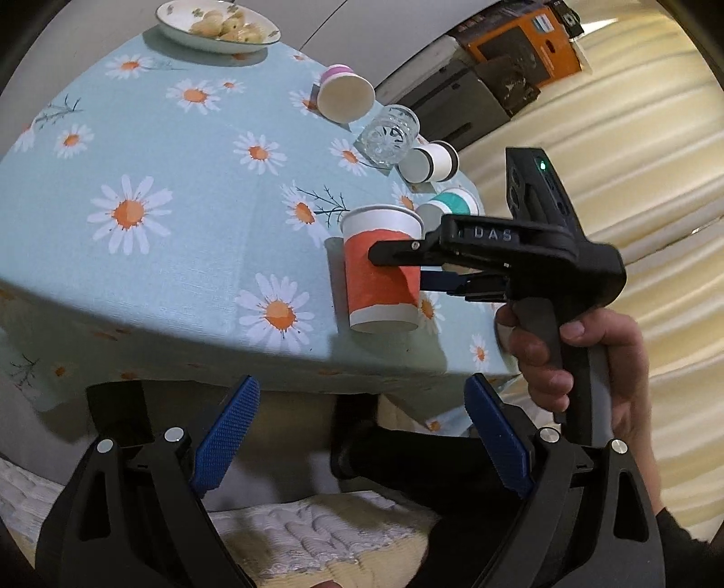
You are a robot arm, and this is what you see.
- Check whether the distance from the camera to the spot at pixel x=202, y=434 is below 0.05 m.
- no
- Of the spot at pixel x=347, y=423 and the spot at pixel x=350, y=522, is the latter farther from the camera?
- no
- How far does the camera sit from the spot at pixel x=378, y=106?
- 0.445 m
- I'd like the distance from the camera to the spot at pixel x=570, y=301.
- 0.139 m
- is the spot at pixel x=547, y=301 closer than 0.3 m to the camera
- yes
